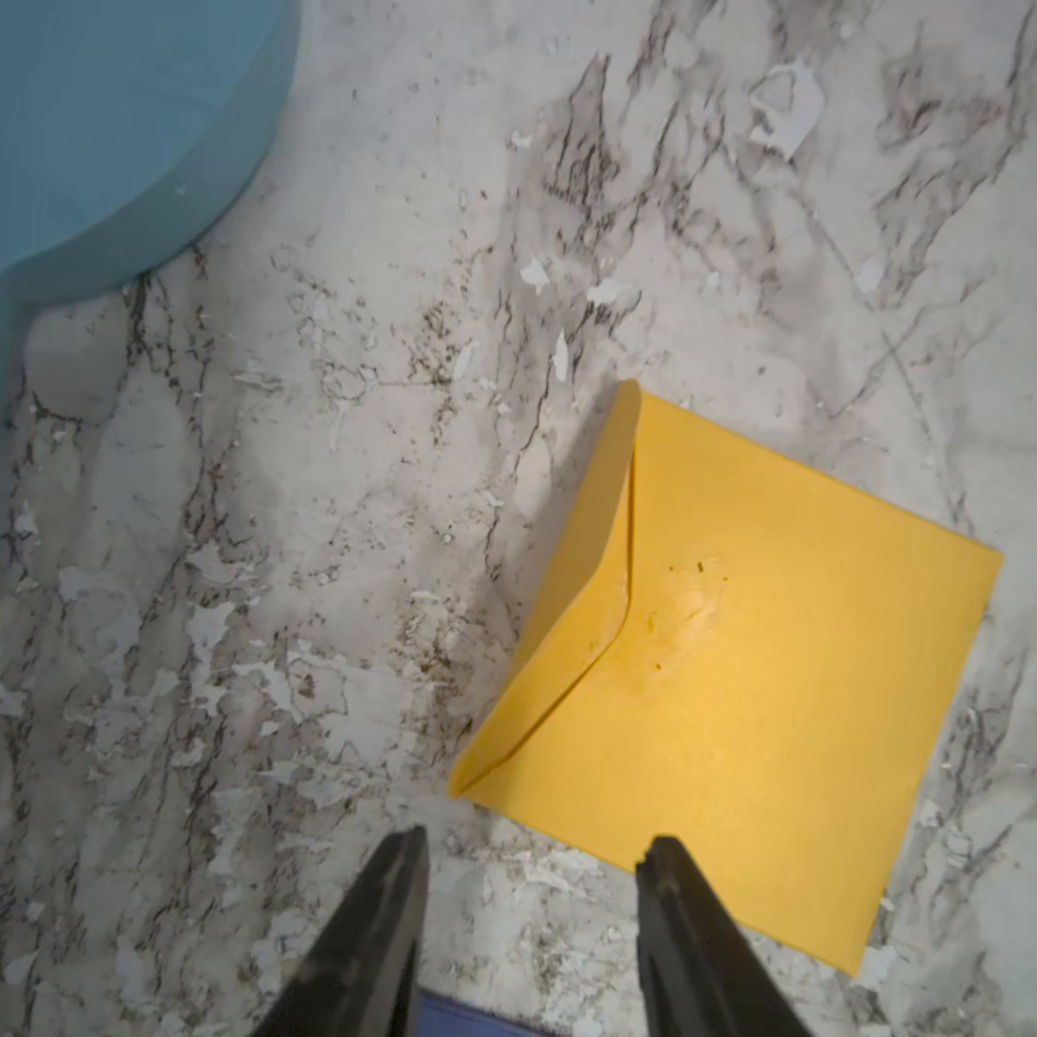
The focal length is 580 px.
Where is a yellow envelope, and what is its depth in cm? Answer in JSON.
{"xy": [747, 645], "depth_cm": 14.6}
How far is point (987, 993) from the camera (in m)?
0.15
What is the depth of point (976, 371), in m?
0.16
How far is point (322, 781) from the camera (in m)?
0.15
